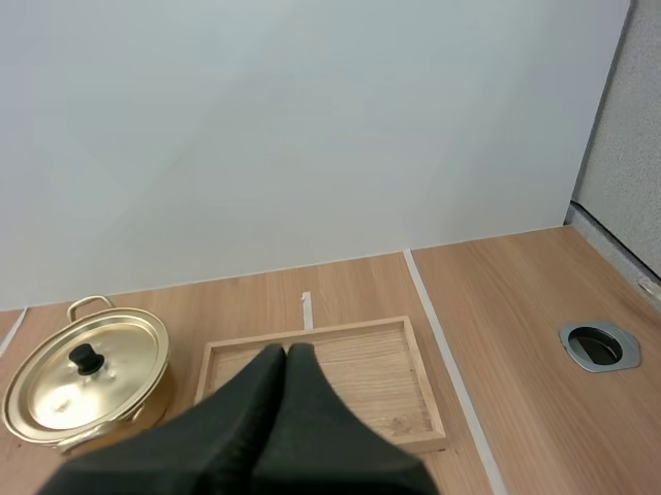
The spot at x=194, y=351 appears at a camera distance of 53.3 cm.
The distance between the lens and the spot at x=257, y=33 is 42.6 cm.
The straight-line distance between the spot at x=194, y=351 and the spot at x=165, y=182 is 22.8 cm.
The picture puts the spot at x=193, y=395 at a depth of 48.1 cm.
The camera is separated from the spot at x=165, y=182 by 52.9 cm.
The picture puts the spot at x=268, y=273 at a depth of 63.6 cm.
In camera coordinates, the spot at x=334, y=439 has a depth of 6.3 cm.
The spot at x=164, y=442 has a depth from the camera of 5.8 cm.
